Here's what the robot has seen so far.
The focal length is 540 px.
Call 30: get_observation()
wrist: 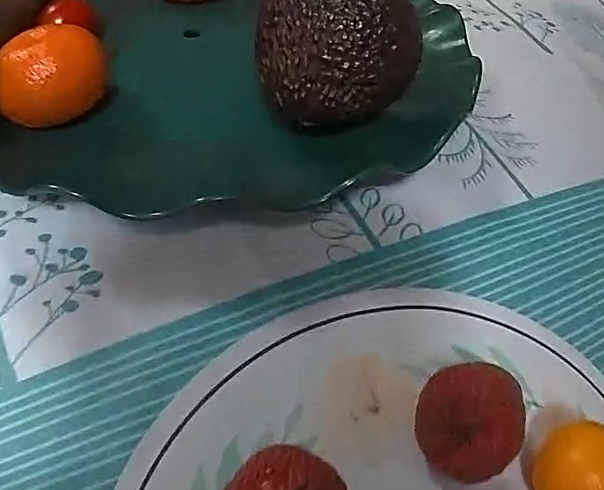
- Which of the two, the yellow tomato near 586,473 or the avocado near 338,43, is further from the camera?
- the avocado
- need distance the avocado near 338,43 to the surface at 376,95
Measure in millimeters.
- 22 mm
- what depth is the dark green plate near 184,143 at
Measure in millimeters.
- 194 mm
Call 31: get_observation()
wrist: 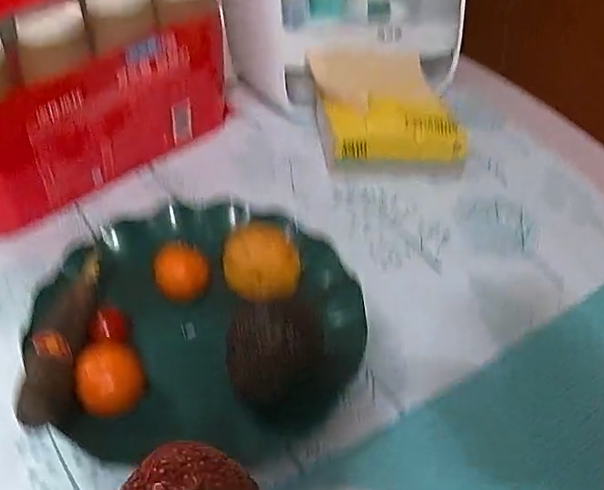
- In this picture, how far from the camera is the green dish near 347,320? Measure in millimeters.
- 369 mm
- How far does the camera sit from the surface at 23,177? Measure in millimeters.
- 420 mm
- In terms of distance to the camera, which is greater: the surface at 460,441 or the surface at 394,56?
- the surface at 394,56
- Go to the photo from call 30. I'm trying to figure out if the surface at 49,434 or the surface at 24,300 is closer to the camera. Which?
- the surface at 49,434
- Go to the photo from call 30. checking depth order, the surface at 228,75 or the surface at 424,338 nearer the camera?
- the surface at 424,338
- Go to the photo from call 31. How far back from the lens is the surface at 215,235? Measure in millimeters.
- 435 mm
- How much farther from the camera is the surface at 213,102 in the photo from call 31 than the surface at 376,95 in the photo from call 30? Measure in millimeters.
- 360 mm
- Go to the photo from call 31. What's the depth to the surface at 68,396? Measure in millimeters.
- 291 mm
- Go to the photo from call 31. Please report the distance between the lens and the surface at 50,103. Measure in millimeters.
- 395 mm
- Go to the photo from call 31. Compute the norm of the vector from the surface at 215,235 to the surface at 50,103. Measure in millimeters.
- 174 mm
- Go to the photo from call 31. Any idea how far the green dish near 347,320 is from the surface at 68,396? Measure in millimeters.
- 190 mm
